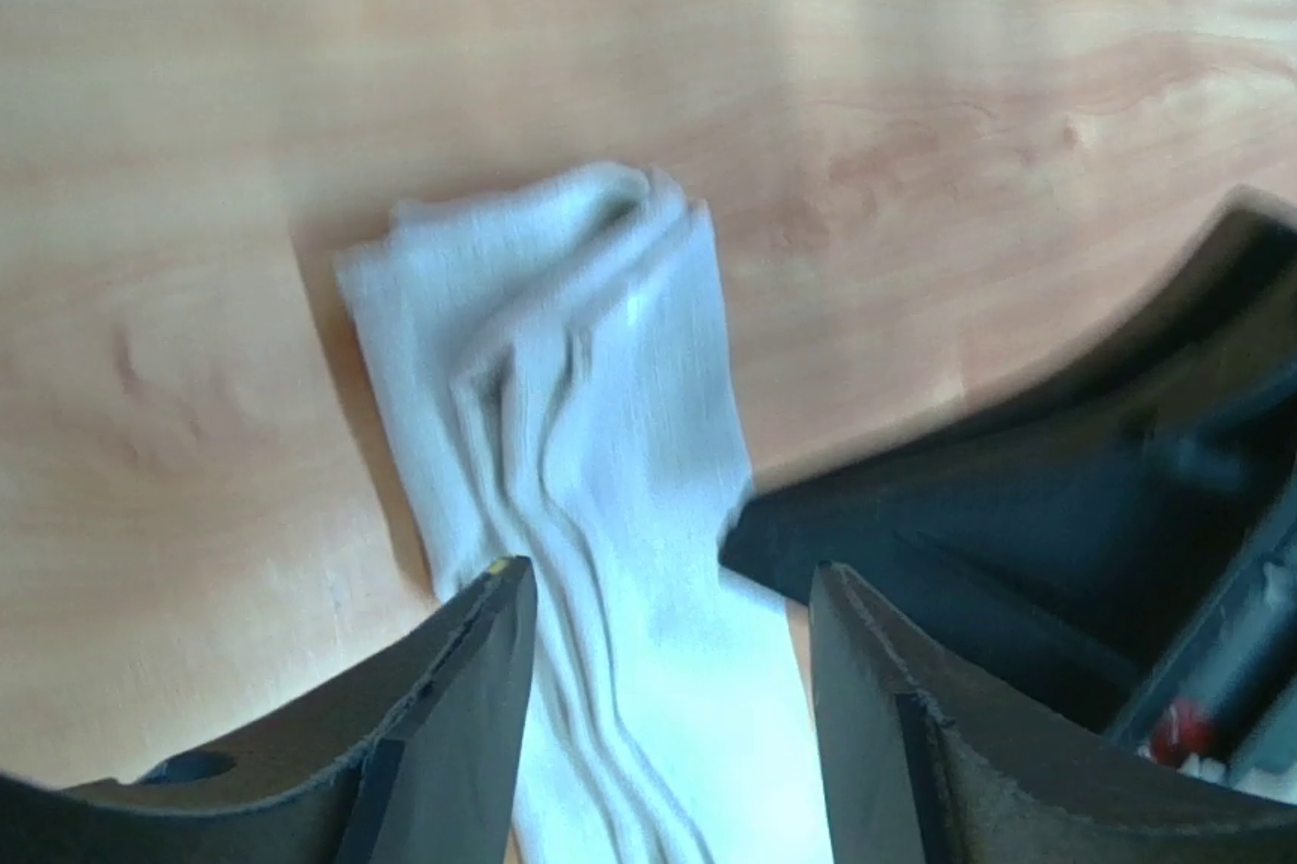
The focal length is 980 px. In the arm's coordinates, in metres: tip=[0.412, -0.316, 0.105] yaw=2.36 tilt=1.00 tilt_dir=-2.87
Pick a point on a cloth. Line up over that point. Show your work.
Cloth: pixel (533, 298)
Spot straight below the gripper: (435, 530)
Offset right in the picture ≈ 0.019 m
Offset up in the picture ≈ 0.053 m
Picture right, in the arm's axes = (cos(yaw), sin(yaw)) = (cos(2.36), sin(2.36)) = (-0.710, 0.704)
Picture up, in the arm's axes = (-sin(yaw), cos(yaw)) = (-0.704, -0.710)
Move = offset right × picture right + offset up × picture up = 0.019 × (-0.710, 0.704) + 0.053 × (-0.704, -0.710) = (-0.051, -0.024) m
Goal = tip + move = (0.412, -0.316) + (-0.051, -0.024) = (0.361, -0.340) m
Length of the move = √((-0.051)² + (-0.024)²) = 0.056 m
Lined up before moving (within 0.02 m)? 0.056 ≥ 0.02, so no
